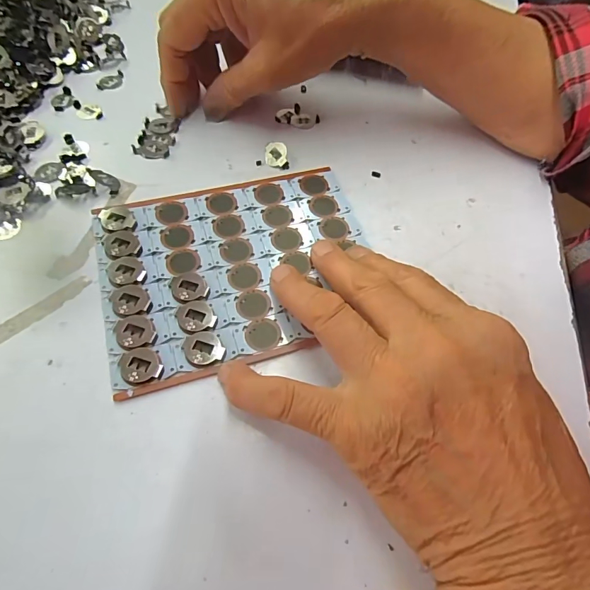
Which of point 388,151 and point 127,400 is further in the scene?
point 388,151

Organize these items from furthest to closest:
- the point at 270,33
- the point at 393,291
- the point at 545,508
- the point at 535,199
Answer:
the point at 535,199 → the point at 270,33 → the point at 393,291 → the point at 545,508

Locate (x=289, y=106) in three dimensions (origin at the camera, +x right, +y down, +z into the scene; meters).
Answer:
(-0.004, -0.141, 0.300)

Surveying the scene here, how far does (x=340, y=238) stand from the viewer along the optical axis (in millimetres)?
237

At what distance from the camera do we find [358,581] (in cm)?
15.7

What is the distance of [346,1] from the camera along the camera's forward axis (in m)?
0.216

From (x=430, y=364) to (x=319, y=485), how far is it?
7.5 cm

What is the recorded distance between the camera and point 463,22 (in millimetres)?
232

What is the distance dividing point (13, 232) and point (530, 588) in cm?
28.4

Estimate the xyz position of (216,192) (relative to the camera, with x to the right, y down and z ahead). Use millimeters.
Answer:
(-49, -64, 249)

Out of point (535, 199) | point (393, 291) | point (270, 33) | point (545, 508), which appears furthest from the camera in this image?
point (535, 199)

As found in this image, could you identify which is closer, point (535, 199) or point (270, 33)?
point (270, 33)

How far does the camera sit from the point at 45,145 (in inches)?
10.32

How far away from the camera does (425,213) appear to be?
0.256 metres

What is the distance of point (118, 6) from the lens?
35.3cm

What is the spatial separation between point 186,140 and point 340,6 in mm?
126

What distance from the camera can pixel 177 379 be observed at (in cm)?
19.1

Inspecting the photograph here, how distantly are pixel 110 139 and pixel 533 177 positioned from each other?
29.2cm

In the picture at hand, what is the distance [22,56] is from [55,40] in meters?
0.029

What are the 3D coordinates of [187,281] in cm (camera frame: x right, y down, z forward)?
(-5.8, -0.7, 21.3)

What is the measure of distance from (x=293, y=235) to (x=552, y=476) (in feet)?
0.544

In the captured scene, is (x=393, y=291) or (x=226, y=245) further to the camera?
(x=226, y=245)

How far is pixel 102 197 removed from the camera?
0.801 ft
